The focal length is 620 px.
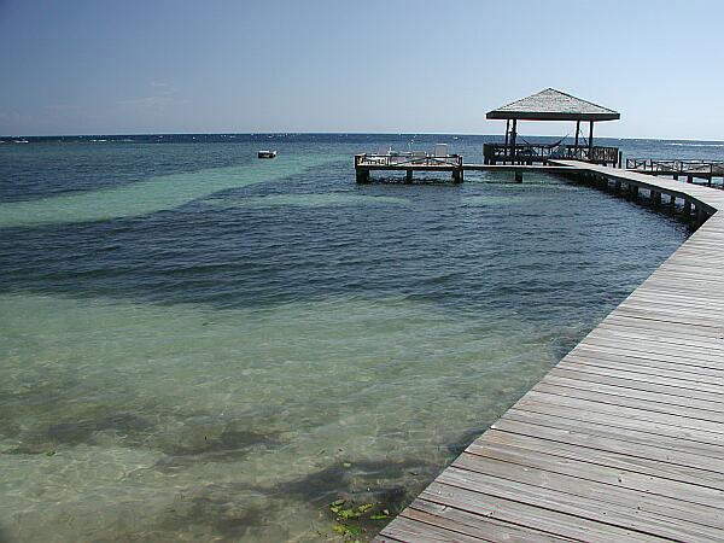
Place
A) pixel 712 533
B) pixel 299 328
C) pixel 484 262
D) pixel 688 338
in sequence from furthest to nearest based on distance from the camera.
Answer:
pixel 484 262, pixel 299 328, pixel 688 338, pixel 712 533

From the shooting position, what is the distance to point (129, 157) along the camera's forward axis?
2945 inches

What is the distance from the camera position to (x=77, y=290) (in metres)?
10.9

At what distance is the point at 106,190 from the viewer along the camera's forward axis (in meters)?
31.5

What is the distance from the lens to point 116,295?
1044cm

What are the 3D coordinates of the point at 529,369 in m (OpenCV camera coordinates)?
(1.85, 1.09, 6.89)

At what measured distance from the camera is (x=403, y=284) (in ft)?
35.6

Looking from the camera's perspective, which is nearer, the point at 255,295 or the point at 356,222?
the point at 255,295

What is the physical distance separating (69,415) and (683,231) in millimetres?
16577

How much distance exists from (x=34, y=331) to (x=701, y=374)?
806 centimetres

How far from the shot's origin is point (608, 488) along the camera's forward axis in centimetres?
320

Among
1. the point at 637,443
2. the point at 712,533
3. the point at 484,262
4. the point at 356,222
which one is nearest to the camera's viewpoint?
the point at 712,533

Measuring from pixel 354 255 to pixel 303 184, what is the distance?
2061 cm

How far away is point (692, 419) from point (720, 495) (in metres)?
0.95

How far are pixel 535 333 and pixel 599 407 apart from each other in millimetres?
3991

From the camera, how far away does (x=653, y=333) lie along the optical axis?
18.8ft

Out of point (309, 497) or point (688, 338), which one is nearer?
point (309, 497)

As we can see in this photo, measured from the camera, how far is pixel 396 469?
15.9 feet

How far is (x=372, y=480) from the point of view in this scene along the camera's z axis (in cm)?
469

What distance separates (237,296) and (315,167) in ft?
133

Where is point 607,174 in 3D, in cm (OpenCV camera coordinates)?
(1015, -402, 2569)

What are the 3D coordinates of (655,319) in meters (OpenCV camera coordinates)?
(2.92, 0.47, 6.18)

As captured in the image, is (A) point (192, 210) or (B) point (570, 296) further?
(A) point (192, 210)
